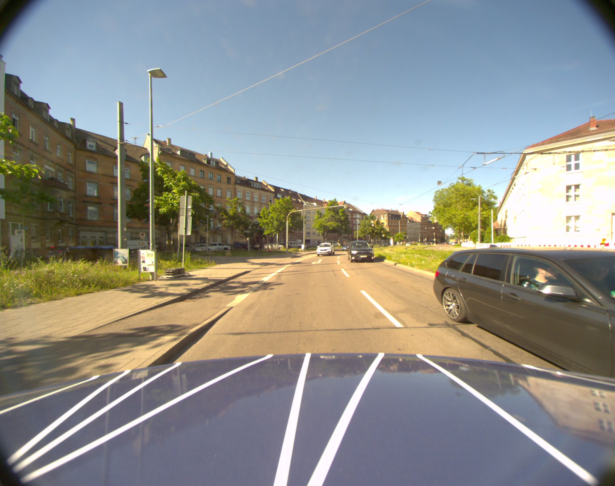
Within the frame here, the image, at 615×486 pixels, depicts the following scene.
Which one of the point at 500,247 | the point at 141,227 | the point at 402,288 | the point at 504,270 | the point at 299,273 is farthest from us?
the point at 141,227

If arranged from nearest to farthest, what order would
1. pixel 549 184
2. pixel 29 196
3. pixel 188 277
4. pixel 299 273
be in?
pixel 188 277, pixel 299 273, pixel 29 196, pixel 549 184

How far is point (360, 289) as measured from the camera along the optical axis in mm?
7694

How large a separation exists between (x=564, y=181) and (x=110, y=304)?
134ft

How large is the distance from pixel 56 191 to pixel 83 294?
3138 cm

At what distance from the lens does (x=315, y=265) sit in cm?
1608

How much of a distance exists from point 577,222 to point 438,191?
34704mm

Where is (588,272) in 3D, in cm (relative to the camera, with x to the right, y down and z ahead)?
(323, 31, 249)

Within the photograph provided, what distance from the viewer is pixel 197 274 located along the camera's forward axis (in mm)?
11502

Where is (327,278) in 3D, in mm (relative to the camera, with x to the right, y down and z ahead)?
(869, 1556, 10272)

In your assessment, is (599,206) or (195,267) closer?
(195,267)

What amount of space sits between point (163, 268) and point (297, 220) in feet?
102

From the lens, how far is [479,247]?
26.9m

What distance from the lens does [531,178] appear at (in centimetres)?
2661

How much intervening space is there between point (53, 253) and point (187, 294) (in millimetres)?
25729

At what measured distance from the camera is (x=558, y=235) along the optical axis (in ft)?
82.9

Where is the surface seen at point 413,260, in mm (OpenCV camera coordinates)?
(6259, 929, 12914)

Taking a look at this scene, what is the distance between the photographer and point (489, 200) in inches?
2022

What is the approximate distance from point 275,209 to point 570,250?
36.8 meters

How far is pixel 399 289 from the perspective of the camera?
747cm

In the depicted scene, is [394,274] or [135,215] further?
[135,215]

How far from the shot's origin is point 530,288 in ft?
9.76
